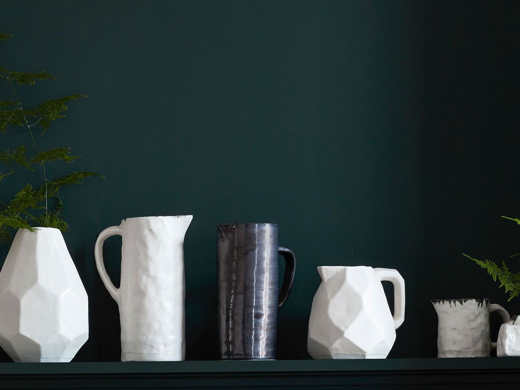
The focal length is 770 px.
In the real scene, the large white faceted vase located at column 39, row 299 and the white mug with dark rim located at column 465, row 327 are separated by 0.81 meters, point to point.
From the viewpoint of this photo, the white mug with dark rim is 1.47 meters away.
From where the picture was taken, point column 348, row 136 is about 1.62 meters away.
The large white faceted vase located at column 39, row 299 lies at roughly 1.42 meters from the camera.
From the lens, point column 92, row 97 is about 1.62 meters away.
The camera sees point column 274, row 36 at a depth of 1.63 meters.
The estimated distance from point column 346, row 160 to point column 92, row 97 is 0.55 meters.
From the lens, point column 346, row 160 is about 1.62 meters away.
